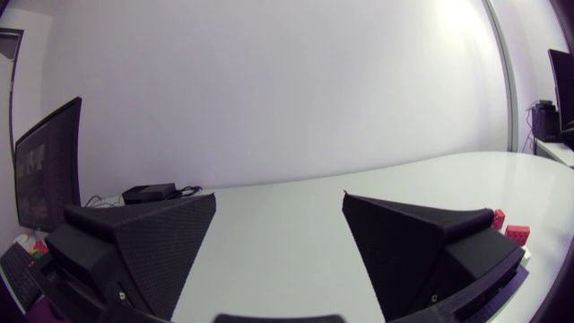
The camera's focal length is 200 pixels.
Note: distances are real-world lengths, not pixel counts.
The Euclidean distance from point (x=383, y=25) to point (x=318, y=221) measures 803 millimetres.
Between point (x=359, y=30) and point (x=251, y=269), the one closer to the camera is point (x=251, y=269).
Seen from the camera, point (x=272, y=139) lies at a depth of 781 millimetres.
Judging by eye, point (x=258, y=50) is 725 millimetres from the camera.
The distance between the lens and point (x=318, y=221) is 458 millimetres.
